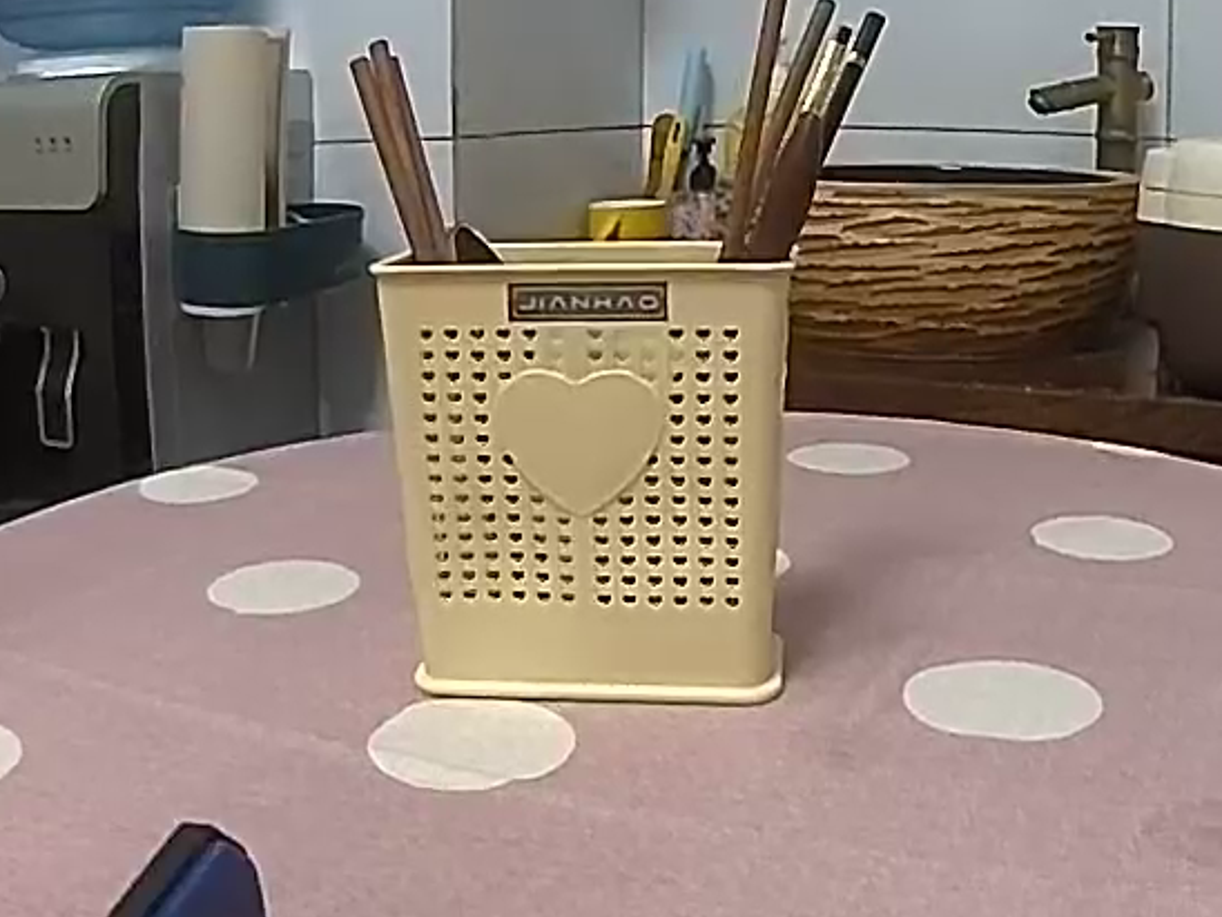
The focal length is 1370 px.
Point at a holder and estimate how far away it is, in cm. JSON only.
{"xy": [598, 474], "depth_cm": 45.6}
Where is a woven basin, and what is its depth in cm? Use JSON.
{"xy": [966, 262], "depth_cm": 105.2}
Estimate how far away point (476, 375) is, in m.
0.45
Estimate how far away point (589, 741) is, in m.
0.45
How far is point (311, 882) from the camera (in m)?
0.35
